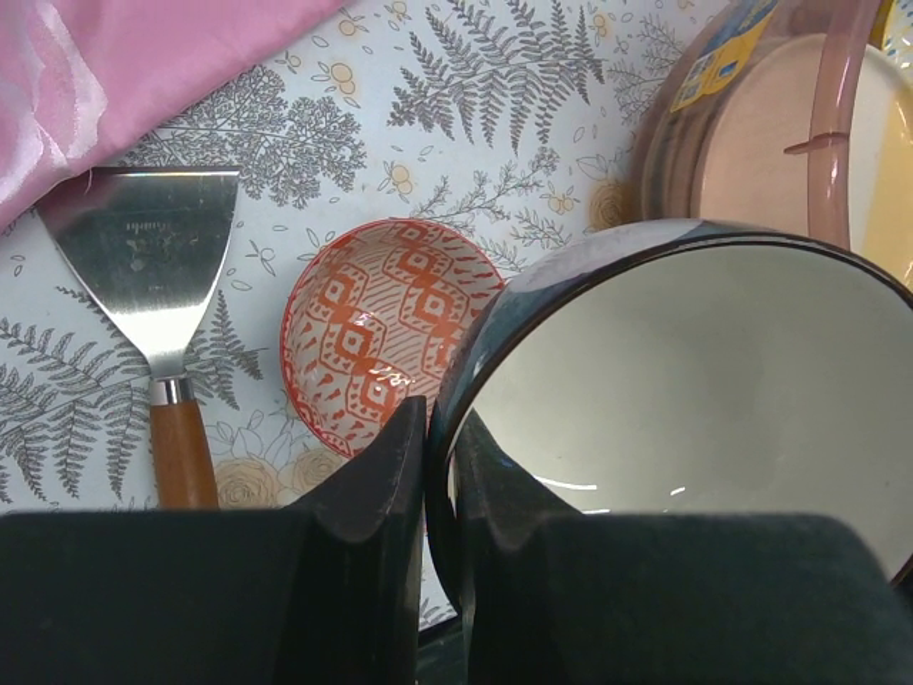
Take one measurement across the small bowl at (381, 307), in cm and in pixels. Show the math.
Actual span: about 11.1 cm
Edges: (312, 430), (435, 224)
Span in pixels = sqrt((435 - 312)^2 + (430 - 224)^2) = 240 px
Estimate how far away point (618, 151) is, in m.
0.37
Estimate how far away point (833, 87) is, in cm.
22.2
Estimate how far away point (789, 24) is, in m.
0.27
